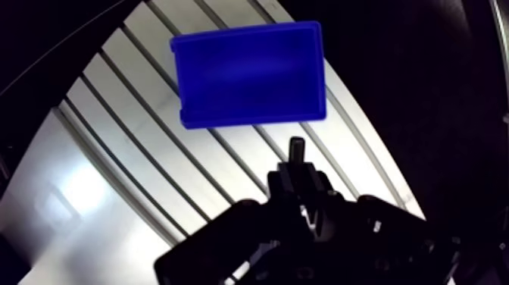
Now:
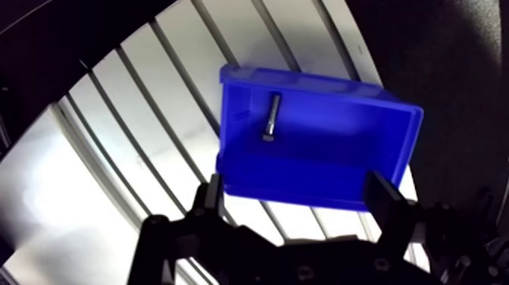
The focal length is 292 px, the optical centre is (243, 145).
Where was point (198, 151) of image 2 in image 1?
[170, 118]
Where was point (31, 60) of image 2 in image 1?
[32, 115]
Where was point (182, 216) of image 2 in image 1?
[168, 184]
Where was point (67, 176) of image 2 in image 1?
[70, 169]
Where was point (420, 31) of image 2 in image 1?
[383, 16]
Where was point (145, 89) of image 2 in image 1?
[124, 77]
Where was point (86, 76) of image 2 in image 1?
[78, 78]
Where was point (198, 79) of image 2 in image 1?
[160, 59]
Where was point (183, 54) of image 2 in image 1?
[147, 43]
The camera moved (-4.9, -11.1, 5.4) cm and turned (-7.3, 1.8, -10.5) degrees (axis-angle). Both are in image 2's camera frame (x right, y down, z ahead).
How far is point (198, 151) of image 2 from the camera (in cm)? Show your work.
Same point in image 1: (170, 118)
Lens distortion: small
Corrected for the turn = (170, 118) rotated by (7.3, -1.8, 10.5) degrees = (168, 65)
Shift in y = 65 - 151 = -86 px
Pixels from centre = 65 - 145 = -80 px
Depth = (focal length * move down - pixels from centre * move ahead) / shift = (292 * (-11.1) - (-80) * 5.4) / (-86) = (-3241.2 - (-432)) / (-86) = -2809.2 / (-86) = 32.7 cm
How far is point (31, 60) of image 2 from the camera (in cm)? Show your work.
Same point in image 1: (32, 115)
Lens distortion: too large to triangulate
Depth ~ 129.6 cm
